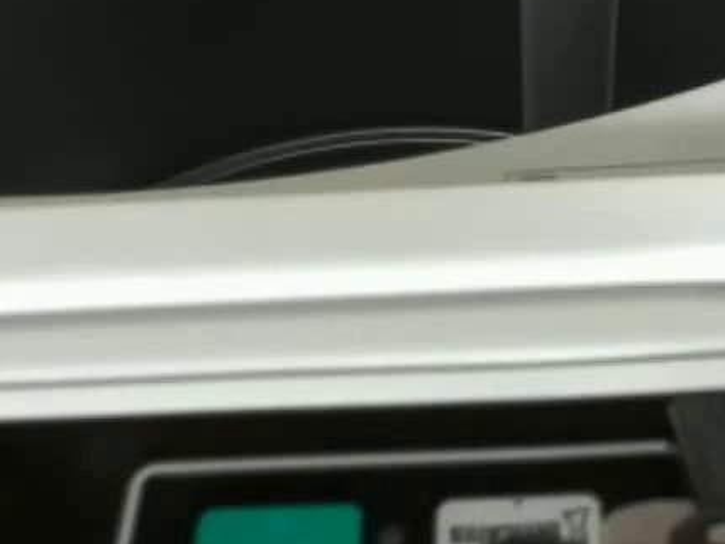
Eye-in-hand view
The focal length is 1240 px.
- Range to the spot at pixel (x=334, y=516) in cm? Digits only.
= 17.9
- Less than 200 cm between the lens and the spot at pixel (x=405, y=99)? Write 1 for yes and 0 for no.
= 1
- 200 cm — is the spot at pixel (x=22, y=143) closer than that to the camera? Write 1 for yes and 0 for no.
= 1
- How far does the camera sit from the spot at pixel (x=51, y=353) in cm? Digits only.
= 20.9
